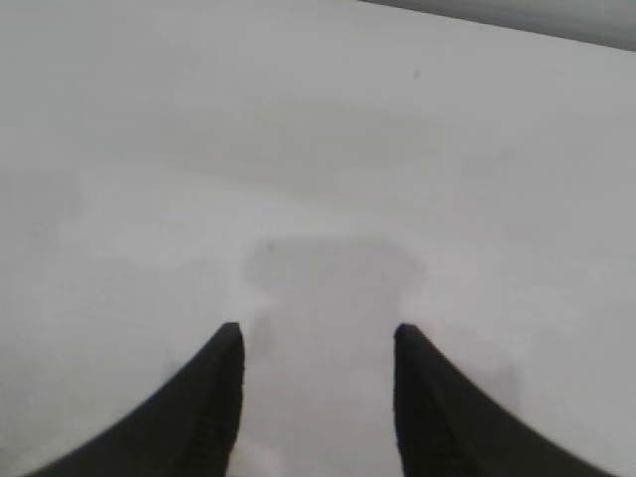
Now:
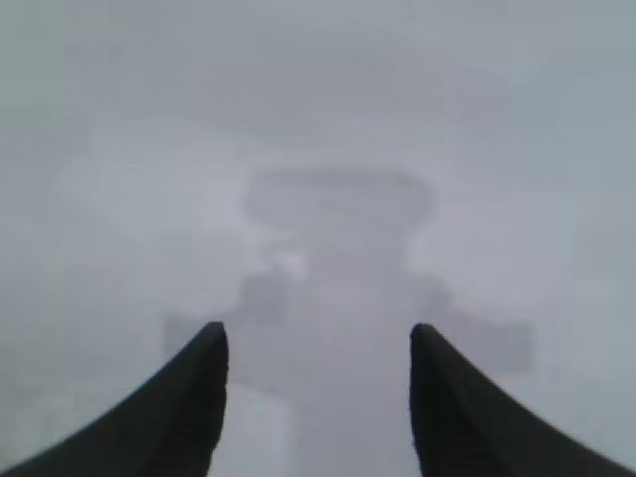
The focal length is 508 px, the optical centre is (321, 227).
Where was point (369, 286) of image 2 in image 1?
hidden
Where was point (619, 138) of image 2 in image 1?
out of view
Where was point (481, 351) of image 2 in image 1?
hidden
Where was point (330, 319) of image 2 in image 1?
[384, 406]
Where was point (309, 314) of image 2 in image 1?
[364, 400]
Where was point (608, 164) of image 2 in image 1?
out of view
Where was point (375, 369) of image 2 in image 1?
hidden
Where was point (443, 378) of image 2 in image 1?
on the gripper
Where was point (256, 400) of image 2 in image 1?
out of view
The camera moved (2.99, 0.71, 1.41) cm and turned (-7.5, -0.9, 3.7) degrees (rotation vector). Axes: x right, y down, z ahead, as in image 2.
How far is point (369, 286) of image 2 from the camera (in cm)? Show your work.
Same point in image 1: hidden, so can't triangulate
Depth by eye: about 20.7 cm
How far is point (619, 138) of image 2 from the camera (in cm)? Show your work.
Same point in image 1: out of view, so can't triangulate
Depth by eye: about 19.9 cm
